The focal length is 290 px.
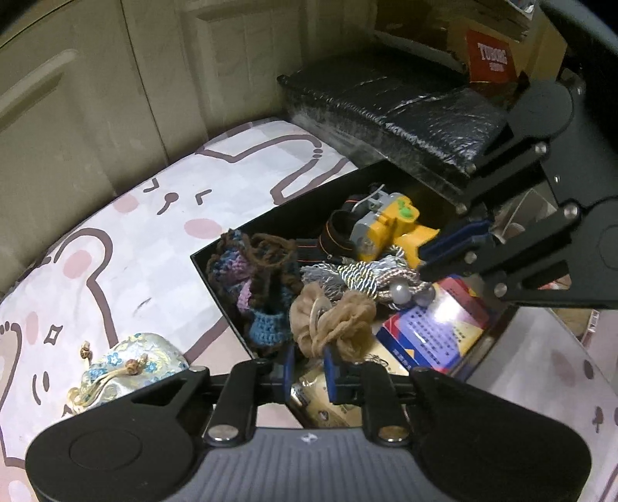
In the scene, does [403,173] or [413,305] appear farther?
[403,173]

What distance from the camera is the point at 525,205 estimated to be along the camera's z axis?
42.0 cm

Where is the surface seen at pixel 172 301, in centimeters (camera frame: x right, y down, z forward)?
(-12.4, 1.9, 24.4)

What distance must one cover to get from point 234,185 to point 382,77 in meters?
0.27

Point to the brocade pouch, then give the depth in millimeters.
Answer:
(131,367), 180 millimeters

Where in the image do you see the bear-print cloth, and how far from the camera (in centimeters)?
(116, 231), 29.3 centimeters

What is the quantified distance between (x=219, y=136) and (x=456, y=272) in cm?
38.0

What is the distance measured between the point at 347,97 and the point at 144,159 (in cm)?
28.7

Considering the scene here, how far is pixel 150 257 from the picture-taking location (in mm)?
272

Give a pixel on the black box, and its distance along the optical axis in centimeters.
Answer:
[216,270], 17.7 centimeters

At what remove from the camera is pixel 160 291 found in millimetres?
250

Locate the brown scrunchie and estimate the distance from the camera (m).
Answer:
[334,318], 0.158 m

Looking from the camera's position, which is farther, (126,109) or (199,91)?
(199,91)

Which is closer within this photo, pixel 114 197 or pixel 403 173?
pixel 403 173

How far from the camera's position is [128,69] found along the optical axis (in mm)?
222

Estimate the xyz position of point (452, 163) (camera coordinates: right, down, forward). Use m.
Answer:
(0.150, -0.122, 0.253)

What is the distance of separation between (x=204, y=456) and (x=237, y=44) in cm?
44.2

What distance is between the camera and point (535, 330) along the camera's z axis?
218 millimetres

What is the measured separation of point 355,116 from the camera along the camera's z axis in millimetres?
302

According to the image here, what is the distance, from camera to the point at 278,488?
0.04 metres

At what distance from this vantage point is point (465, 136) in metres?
0.27
